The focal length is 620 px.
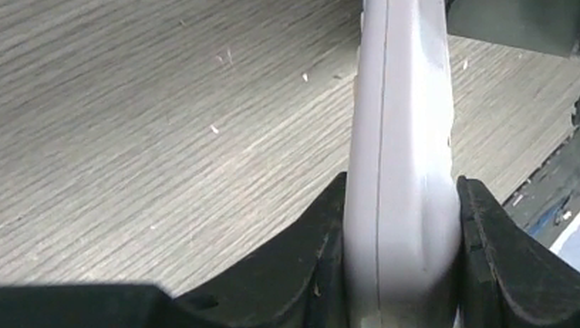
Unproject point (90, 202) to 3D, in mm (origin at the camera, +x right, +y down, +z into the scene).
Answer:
(-50, 9, 173)

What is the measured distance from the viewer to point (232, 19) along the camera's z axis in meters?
0.17

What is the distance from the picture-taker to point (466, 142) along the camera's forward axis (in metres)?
0.30

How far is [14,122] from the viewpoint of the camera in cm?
15.0

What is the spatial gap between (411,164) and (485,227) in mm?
18

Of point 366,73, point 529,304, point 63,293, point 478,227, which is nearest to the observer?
point 63,293

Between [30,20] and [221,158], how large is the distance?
0.07m

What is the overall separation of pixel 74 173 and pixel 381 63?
0.271ft

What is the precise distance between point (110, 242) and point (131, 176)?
0.02 meters

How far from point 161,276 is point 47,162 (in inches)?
2.30

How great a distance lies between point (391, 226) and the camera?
0.10 meters

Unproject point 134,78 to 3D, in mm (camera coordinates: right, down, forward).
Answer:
(-38, -22, 163)

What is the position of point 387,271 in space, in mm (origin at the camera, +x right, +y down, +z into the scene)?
(16, 17, 100)

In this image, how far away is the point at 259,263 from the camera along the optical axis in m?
0.09

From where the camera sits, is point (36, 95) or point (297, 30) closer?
point (36, 95)

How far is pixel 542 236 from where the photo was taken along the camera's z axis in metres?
0.43

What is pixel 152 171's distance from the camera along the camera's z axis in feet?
0.59

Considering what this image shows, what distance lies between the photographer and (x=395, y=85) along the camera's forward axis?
12.6 centimetres

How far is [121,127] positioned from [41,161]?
20mm

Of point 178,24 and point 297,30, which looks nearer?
point 178,24

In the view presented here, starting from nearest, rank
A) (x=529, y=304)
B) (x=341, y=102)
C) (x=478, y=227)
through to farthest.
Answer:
(x=529, y=304) → (x=478, y=227) → (x=341, y=102)

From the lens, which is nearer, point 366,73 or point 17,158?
point 366,73

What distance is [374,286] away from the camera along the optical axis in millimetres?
100
